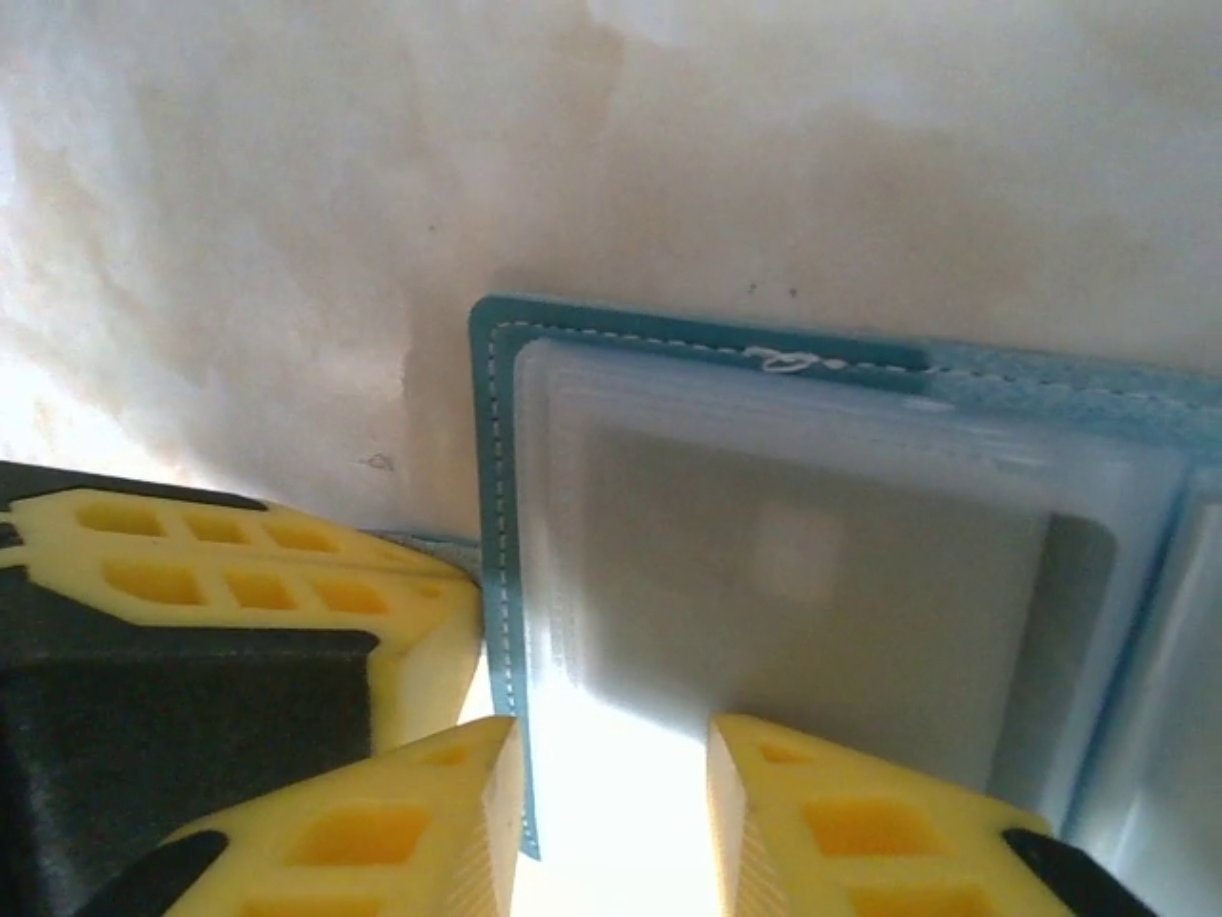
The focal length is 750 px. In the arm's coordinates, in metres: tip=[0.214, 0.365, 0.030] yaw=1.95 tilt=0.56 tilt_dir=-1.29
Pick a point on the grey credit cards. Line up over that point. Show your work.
Grey credit cards: at (821, 574)
Going straight down, the gripper lands at: (665, 691)
Error right in the image ~ 0.019 m
Error up in the image ~ 0.024 m
Image right, in the arm's axes = (cos(yaw), sin(yaw)) = (cos(1.95), sin(1.95)) = (-0.370, 0.929)
Image up, in the arm's axes = (-sin(yaw), cos(yaw)) = (-0.929, -0.370)
Move = error right * image right + error up * image up = 0.019 * (-0.370, 0.929) + 0.024 * (-0.929, -0.370) = (-0.029, 0.009) m
New position = tip + move = (0.214, 0.365) + (-0.029, 0.009) = (0.185, 0.374) m
Length of the move = sqrt((-0.029)**2 + 0.009**2) = 0.030 m
Lined up before the move (within 0.02 m)? 0.030 >= 0.02, so no
